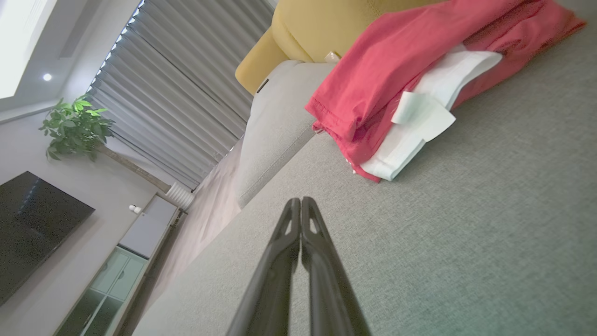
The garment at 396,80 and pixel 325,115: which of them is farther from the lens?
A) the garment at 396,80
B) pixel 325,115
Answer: B
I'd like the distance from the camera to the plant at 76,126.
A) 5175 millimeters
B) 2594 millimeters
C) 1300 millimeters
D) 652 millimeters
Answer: B
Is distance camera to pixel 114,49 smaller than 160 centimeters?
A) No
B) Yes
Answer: A
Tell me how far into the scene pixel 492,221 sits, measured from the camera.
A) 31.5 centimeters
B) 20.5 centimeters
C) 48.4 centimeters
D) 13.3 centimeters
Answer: D
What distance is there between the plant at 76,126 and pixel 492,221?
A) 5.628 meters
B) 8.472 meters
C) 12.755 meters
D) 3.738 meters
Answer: D
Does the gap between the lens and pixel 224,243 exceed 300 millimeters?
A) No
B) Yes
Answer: B
